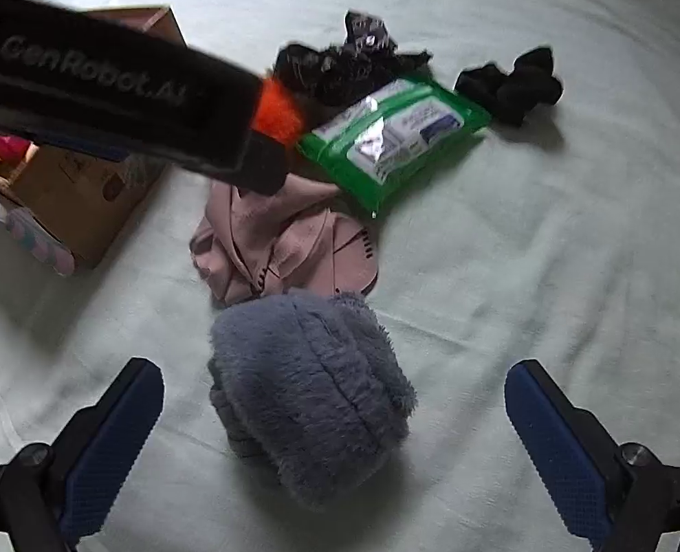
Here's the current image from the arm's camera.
> Distance of pixel [487, 159] from the lens? Tell me briefly.
Depth: 25.3 cm.
> Tell me the distance between the camera and pixel [609, 355]. Tell me briefly.
Looks like 18.8 cm.
> Distance from camera: which is greater, pixel [237, 232] or pixel [558, 124]? Answer in a sentence.
Pixel [558, 124] is deeper.
> Please report the distance between the lens and pixel [428, 128]. Answer in a sentence.
Pixel [428, 128] sits about 23.7 cm away.
> How far are pixel [487, 159] and pixel [428, 128] from each other? Tell me briefly.
4.8 cm or so.
